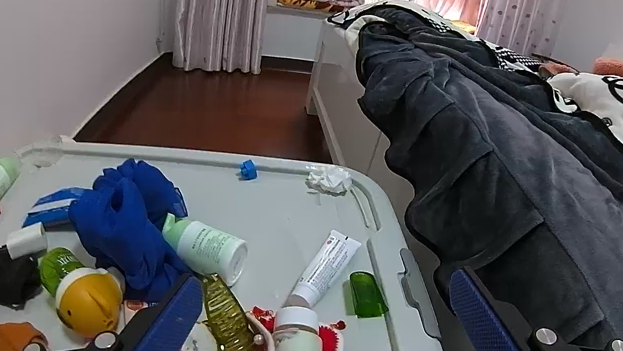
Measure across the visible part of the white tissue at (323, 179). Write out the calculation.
True span ≈ 6.1 cm
Endpoints: (306, 179), (351, 179)
Span in pixels = 351 − 306 = 45 px
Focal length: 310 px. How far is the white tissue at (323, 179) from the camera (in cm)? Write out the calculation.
Distance from the camera = focal length × true span / span in pixels = 310 × 6.1 / 45 = 42.0 cm
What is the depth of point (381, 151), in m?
0.612
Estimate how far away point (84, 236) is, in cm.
19.9
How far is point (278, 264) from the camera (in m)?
0.310
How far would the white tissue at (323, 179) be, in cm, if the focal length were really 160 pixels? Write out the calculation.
Distance from the camera = focal length × true span / span in pixels = 160 × 6.1 / 45 = 21.7 cm
